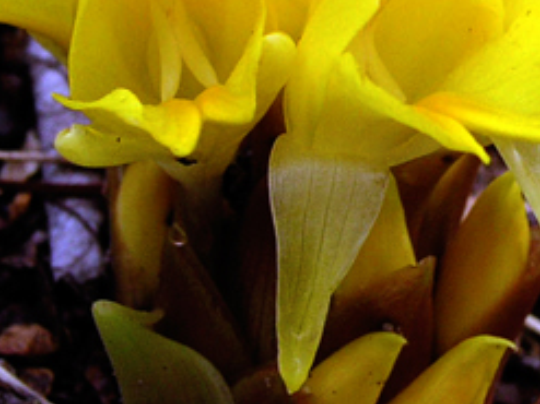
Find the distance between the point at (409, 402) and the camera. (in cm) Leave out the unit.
15.5
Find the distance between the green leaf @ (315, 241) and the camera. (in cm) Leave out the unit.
14.3
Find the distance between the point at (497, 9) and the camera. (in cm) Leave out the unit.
14.3
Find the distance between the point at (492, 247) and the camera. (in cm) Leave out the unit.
15.9
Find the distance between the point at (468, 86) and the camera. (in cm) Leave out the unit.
13.9
